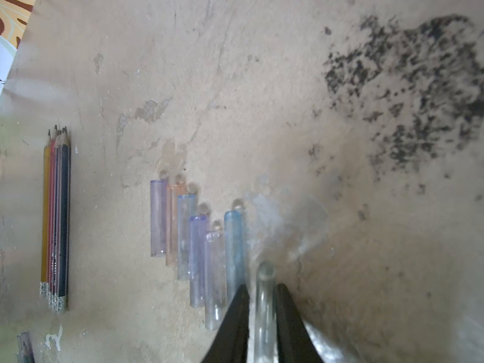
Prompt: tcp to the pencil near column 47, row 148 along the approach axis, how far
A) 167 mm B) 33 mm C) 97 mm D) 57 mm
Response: A

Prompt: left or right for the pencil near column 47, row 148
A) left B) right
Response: A

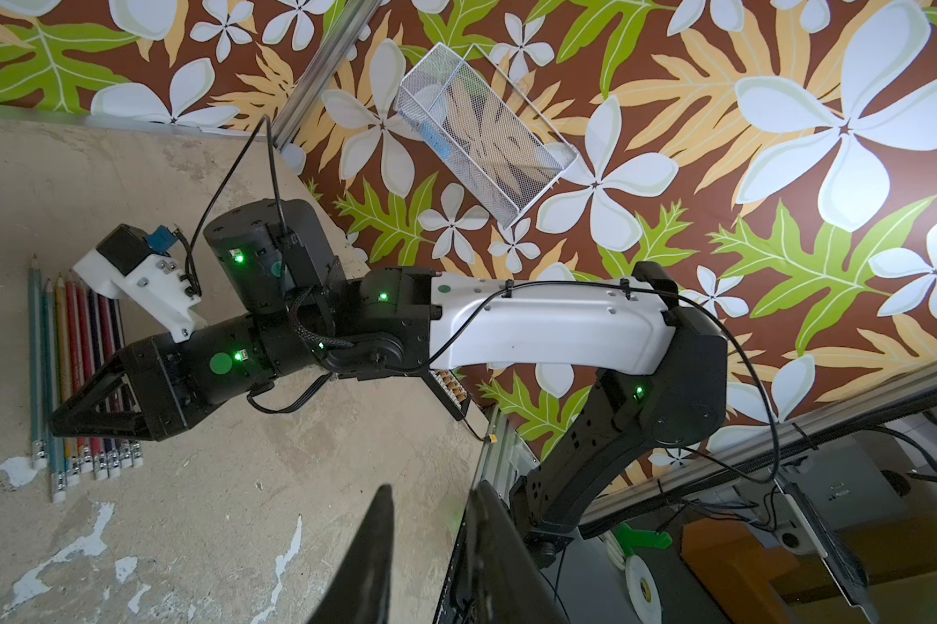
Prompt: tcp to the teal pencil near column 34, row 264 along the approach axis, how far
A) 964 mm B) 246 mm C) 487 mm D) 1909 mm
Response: B

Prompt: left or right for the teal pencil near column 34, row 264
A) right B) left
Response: B

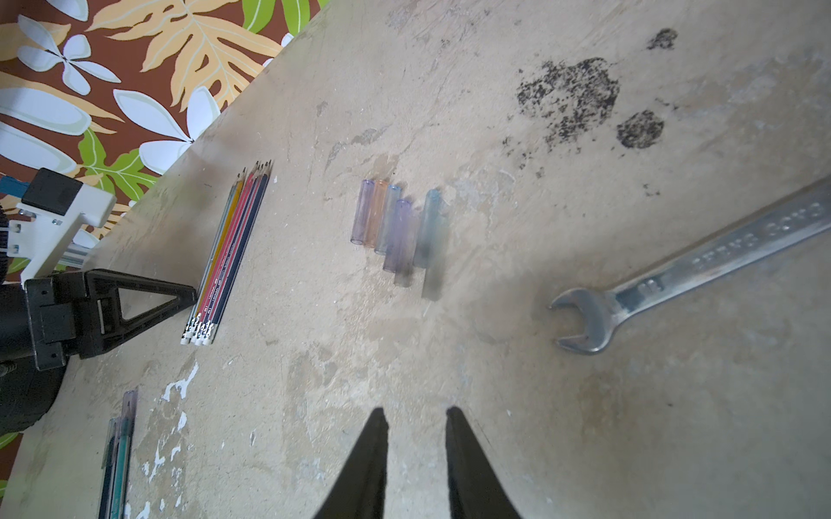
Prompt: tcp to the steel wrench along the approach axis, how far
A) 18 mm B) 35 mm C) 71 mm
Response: B

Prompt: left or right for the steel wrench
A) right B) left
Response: A

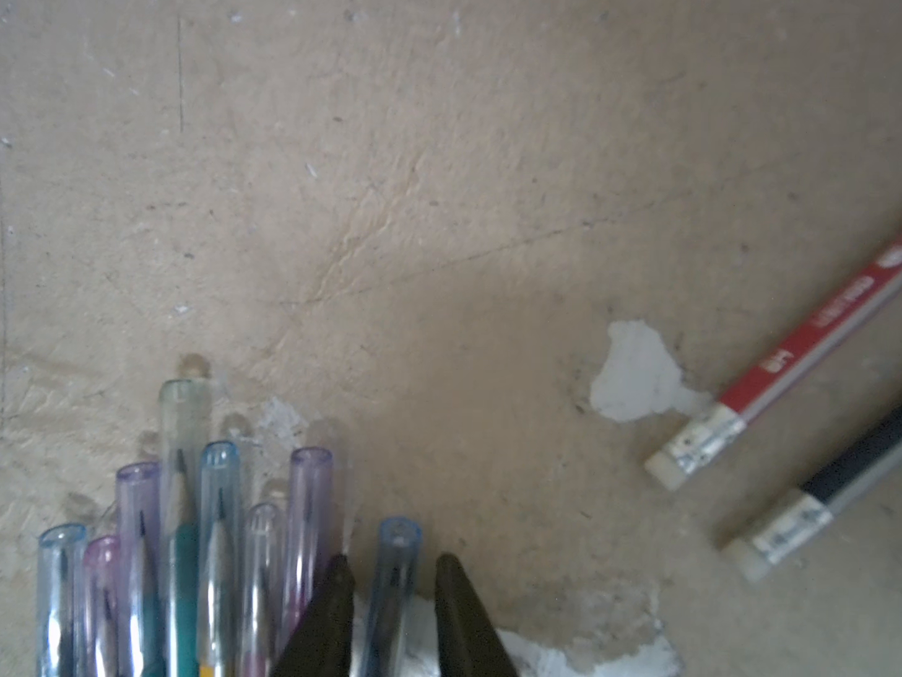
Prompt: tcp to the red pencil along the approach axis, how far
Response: 8 mm

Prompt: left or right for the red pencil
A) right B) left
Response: A

